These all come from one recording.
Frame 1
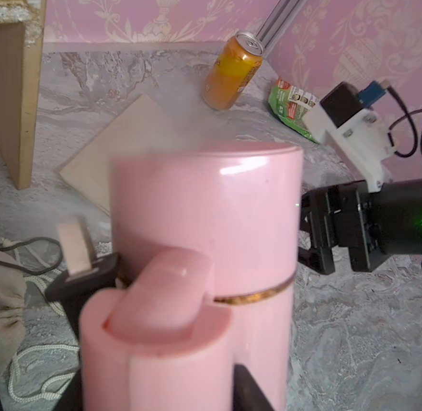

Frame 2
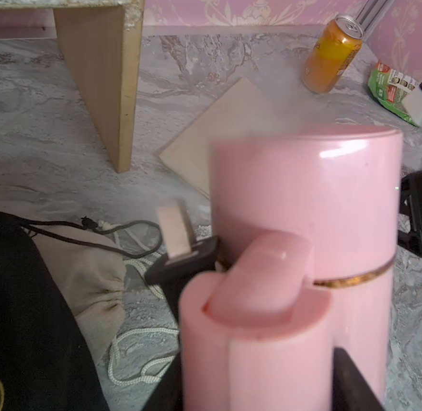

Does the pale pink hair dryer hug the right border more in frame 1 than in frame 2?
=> no
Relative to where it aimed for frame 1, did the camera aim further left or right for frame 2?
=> left
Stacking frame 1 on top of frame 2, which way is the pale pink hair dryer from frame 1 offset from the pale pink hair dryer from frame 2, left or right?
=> left
